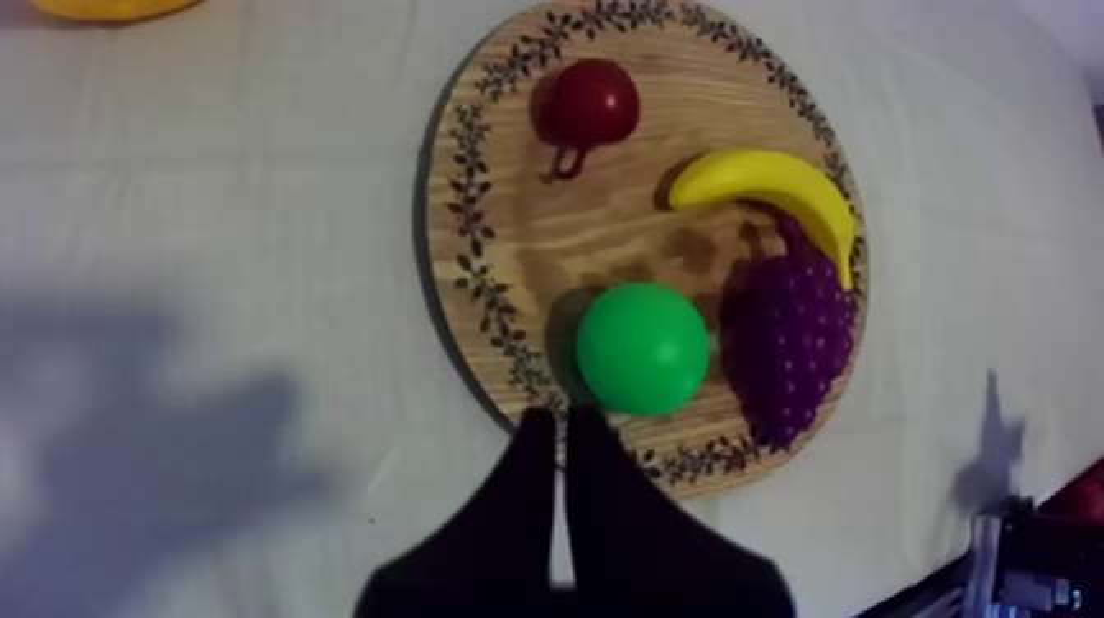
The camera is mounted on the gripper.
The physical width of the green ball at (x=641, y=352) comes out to 6.8 cm.
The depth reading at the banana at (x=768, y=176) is 38.4 cm.
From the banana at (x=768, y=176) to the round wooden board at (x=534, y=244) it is 15.9 cm.
